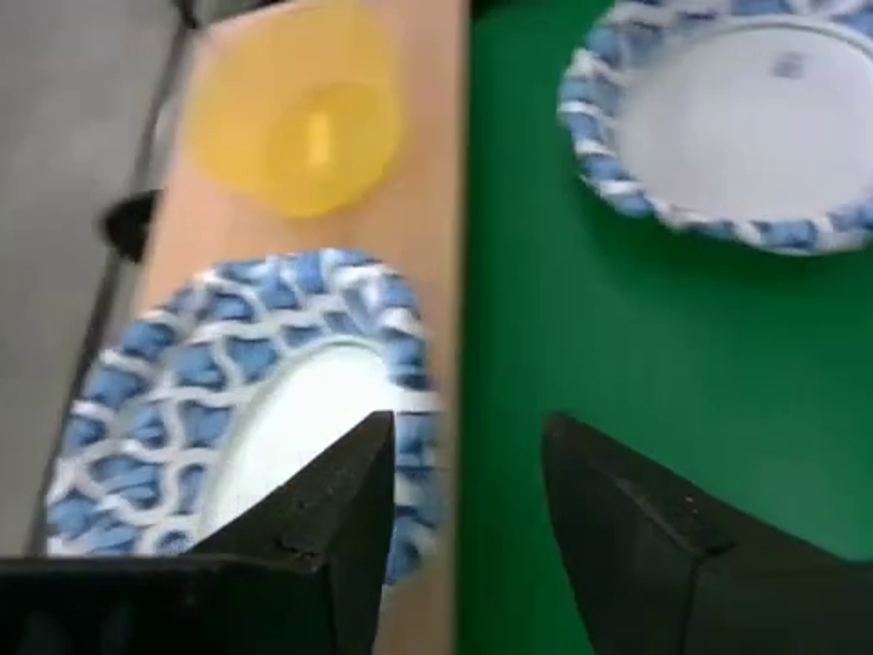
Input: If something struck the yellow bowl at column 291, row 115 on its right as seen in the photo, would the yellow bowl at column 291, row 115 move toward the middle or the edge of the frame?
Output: the edge
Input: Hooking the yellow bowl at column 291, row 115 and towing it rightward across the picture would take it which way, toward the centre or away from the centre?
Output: toward the centre
